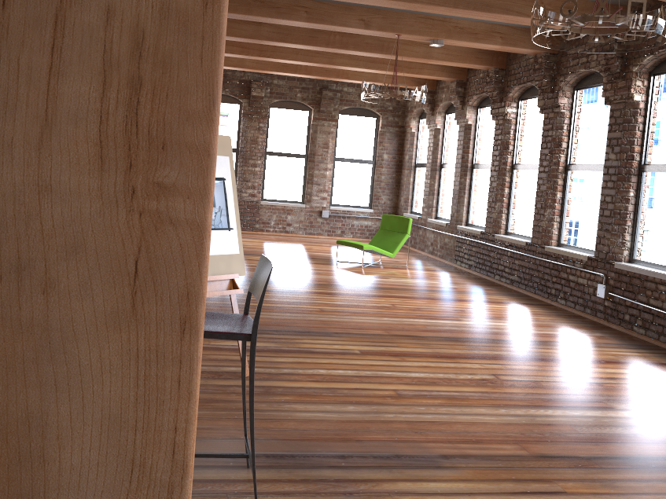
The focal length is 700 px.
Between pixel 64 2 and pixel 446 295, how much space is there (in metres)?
8.03

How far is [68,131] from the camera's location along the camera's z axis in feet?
2.74

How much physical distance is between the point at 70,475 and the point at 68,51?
0.53m

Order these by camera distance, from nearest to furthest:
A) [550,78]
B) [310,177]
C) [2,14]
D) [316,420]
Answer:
[2,14], [316,420], [550,78], [310,177]

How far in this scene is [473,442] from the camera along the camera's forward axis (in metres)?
3.81

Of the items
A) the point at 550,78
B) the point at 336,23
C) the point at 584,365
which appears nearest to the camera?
the point at 584,365

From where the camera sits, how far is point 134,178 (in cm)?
86

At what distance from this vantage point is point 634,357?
20.3 ft

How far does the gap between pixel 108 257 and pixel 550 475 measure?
10.2 feet

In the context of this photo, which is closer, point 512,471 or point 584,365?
point 512,471

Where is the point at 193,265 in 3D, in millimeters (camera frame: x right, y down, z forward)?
(-179, 20, 886)

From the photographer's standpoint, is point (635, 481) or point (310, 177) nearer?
point (635, 481)

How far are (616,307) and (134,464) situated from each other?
24.0ft

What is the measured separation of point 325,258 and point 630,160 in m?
5.16

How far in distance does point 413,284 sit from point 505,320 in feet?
7.01

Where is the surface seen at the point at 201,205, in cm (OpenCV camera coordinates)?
(-17, -6, 88)

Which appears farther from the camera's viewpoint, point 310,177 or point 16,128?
point 310,177

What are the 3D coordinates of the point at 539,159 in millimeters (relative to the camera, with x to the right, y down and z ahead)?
(2821, -1231, 9580)

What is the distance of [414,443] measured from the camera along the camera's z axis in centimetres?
370

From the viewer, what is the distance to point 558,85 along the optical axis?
8708 mm

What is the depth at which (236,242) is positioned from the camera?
4.62 metres

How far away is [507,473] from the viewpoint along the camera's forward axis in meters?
3.43

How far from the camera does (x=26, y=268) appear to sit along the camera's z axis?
85 centimetres
